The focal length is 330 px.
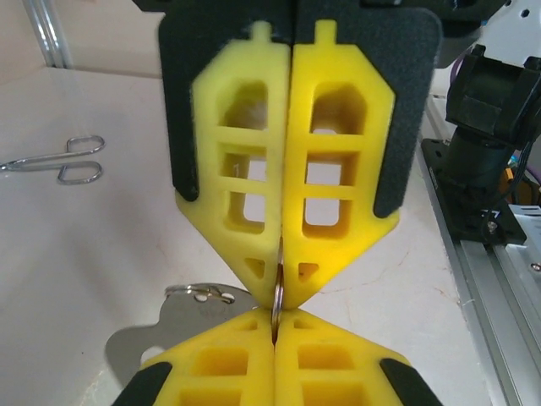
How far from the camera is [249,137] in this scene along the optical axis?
67mm

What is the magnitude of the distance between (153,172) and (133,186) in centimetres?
3.3

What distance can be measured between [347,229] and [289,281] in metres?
0.019

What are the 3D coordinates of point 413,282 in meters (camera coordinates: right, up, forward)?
(0.122, -0.069, 0.282)

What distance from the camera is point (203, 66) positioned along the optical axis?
64 millimetres

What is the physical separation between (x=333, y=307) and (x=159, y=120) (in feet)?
1.260

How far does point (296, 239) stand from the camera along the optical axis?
2.95 inches

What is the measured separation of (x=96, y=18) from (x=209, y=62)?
2.559 ft

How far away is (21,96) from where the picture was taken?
54.8cm

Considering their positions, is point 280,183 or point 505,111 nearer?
point 280,183

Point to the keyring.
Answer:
(276,292)

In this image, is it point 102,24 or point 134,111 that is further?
point 102,24

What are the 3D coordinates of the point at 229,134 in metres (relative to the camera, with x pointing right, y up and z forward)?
(-0.008, 0.014, 0.068)

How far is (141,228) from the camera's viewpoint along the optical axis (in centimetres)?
31.9

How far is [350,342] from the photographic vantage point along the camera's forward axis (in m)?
0.071

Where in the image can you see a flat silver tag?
(165,325)

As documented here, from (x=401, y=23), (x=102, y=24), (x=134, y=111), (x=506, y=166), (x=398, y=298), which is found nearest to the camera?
(x=401, y=23)

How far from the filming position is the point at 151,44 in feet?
2.229

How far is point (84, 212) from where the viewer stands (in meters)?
0.333
